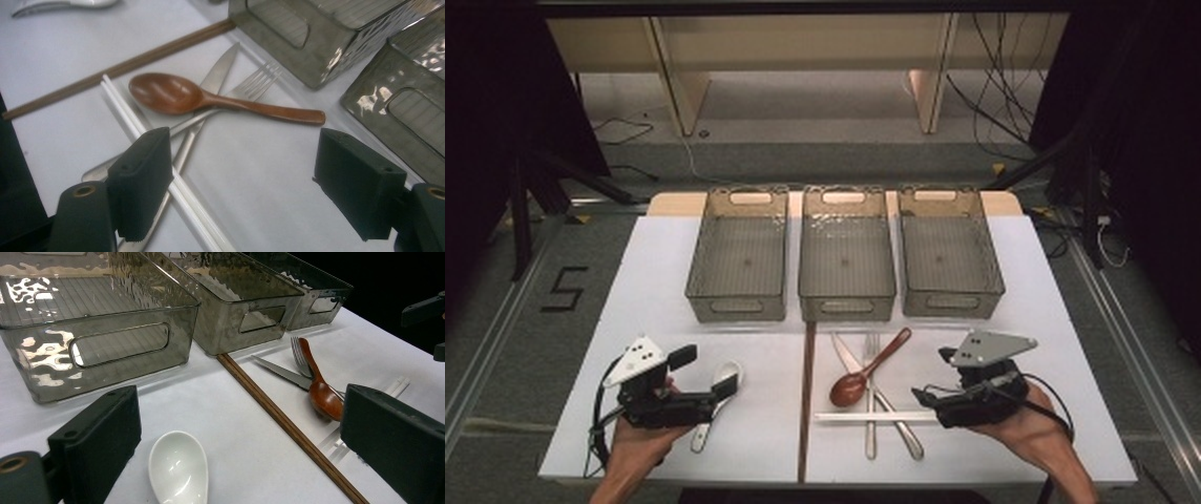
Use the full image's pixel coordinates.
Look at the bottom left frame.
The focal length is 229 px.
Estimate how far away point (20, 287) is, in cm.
30.2
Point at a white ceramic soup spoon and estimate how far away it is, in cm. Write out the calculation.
Location: (178, 467)
Endpoints: (148, 467), (206, 467)
Span in the image = 206 − 148 = 58 px
Actual span ≈ 4.3 cm
Depth = focal length × actual span ÷ span in the image = 229 × 4.3 ÷ 58 = 17.0 cm
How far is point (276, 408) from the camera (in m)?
0.248
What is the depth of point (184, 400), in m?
0.230
